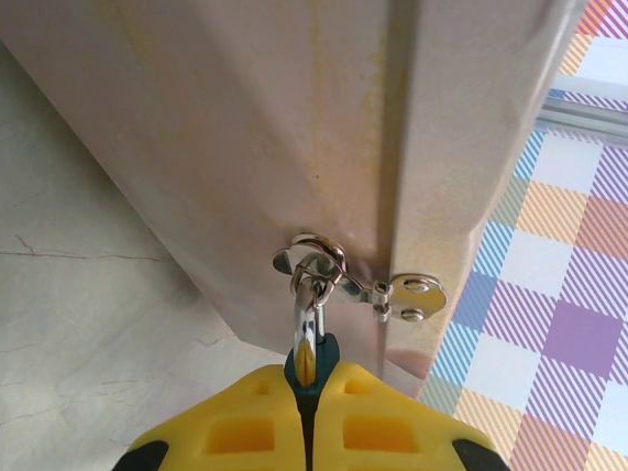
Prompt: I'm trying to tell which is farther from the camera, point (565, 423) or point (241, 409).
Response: point (565, 423)

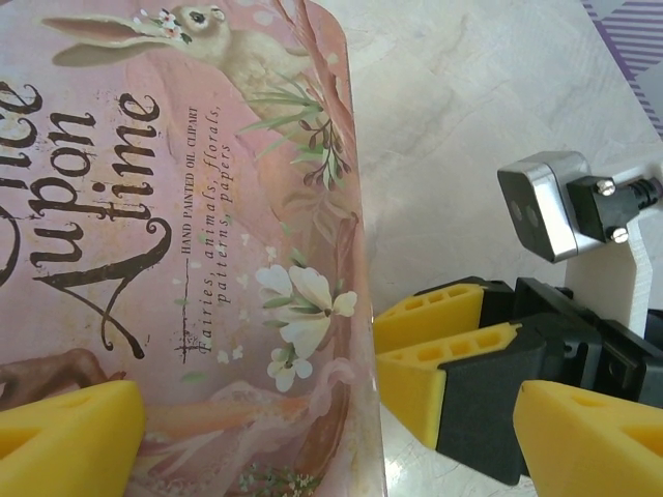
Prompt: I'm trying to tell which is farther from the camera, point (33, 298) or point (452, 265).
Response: point (452, 265)

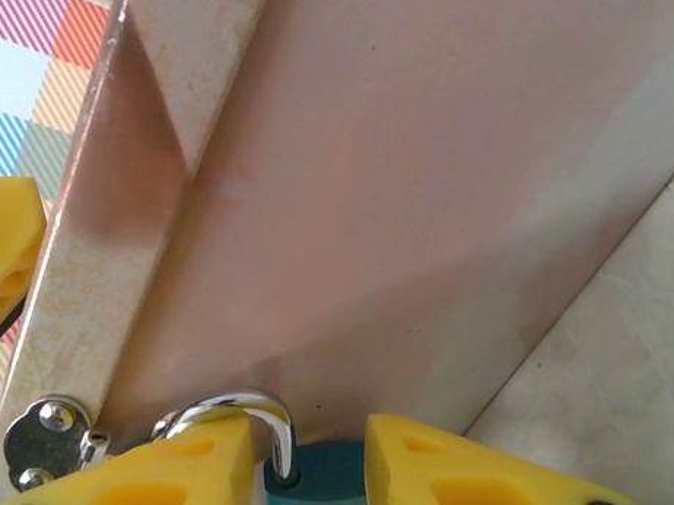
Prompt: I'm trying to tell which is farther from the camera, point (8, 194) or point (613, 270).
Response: point (8, 194)

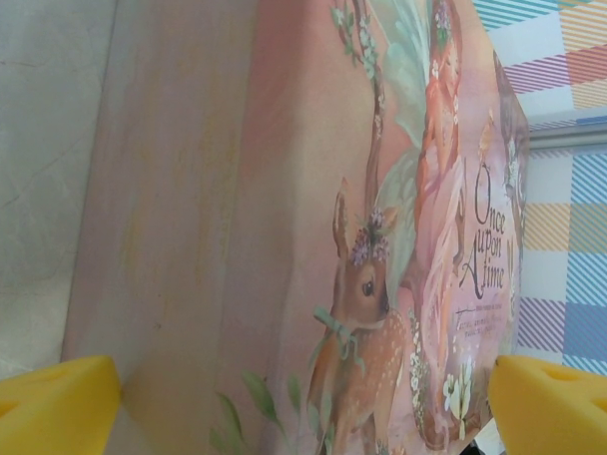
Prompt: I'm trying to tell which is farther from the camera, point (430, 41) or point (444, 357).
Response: point (444, 357)

